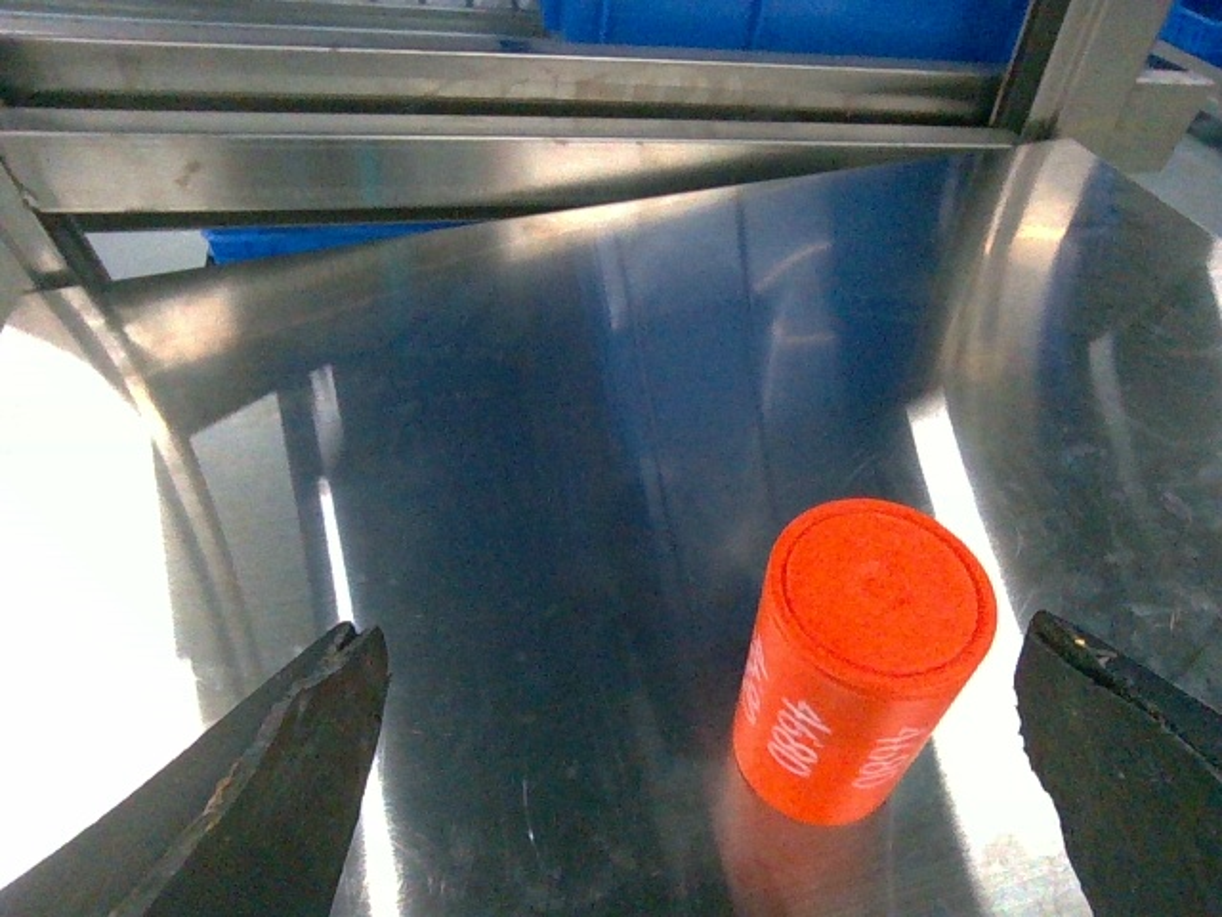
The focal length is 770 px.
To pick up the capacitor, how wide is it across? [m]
About 0.042 m, judging by the image.
